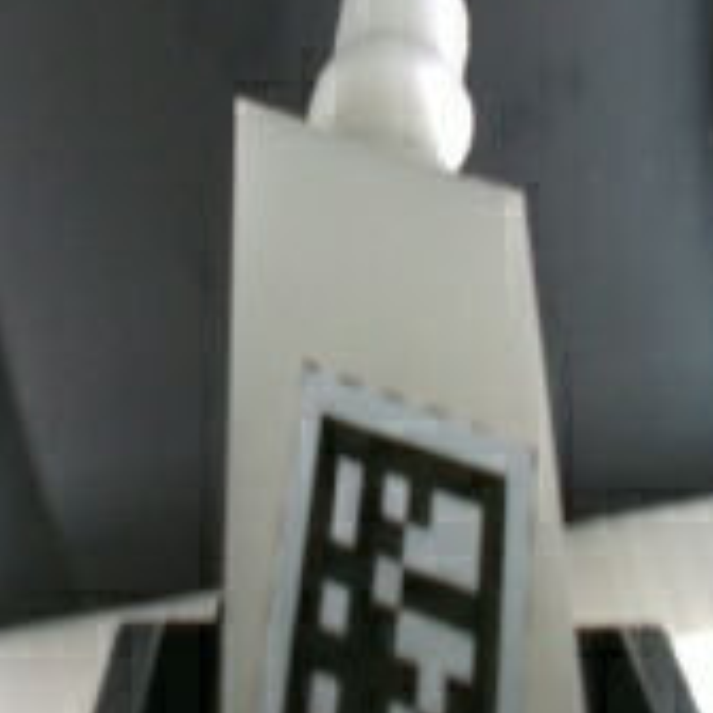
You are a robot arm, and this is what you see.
**Question:** Depth reading at the surface at (609, 613), in cm?
**Answer:** Somewhere near 18.6 cm.

**Question:** Compute the norm of the vector from the surface at (609, 613) to the surface at (116, 392). [cm]
**Answer:** About 14.3 cm, straight-line.

**Question:** From the camera's point of view, which is nearer: the surface at (613, 184) or the surface at (214, 443)?
**Answer:** That's the surface at (613, 184).

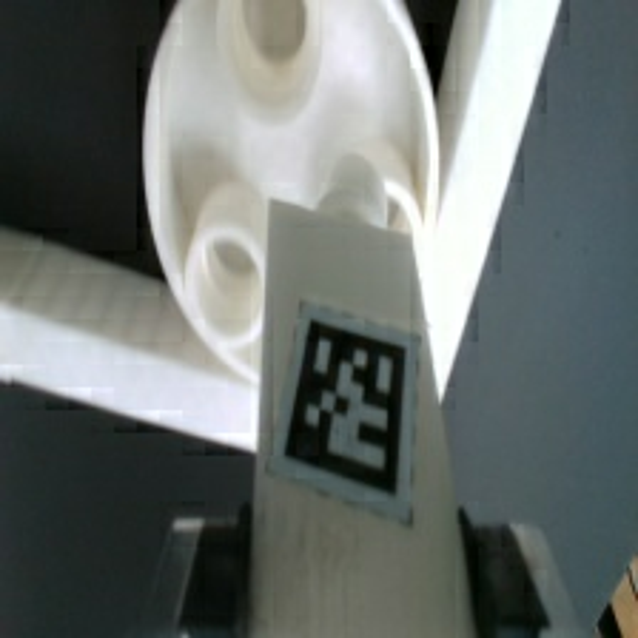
**Question:** Depth reading at the surface at (602, 306), in cm?
**Answer:** Somewhere near 21.1 cm.

**Question:** Compute the norm of the vector from the surface at (49, 215) to the surface at (217, 337). [cm]
**Answer:** About 8.1 cm, straight-line.

**Question:** From the camera's point of view, which is nearer: the surface at (29, 280) or the surface at (551, 300)?
**Answer:** That's the surface at (29, 280).

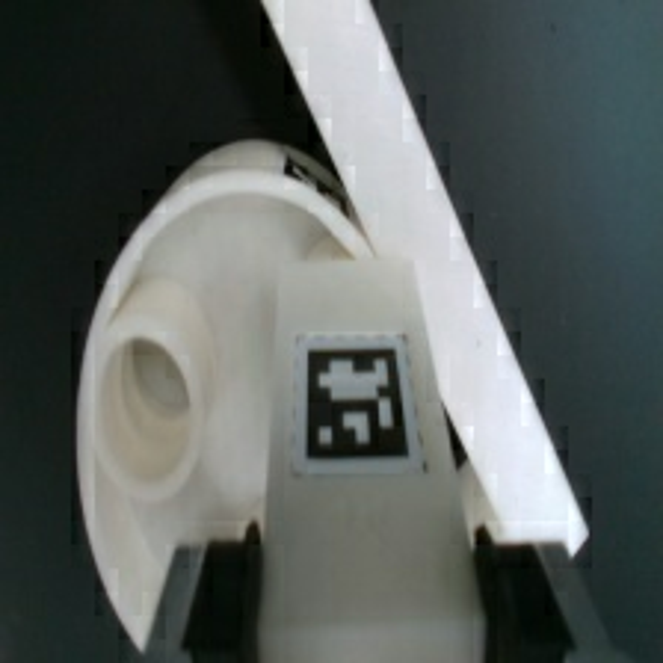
**Question:** Depth reading at the surface at (640, 187), in cm?
**Answer:** Somewhere near 15.5 cm.

**Question:** Compute the norm of the vector from the surface at (640, 187) to the surface at (631, 36). [cm]
**Answer:** About 2.8 cm, straight-line.

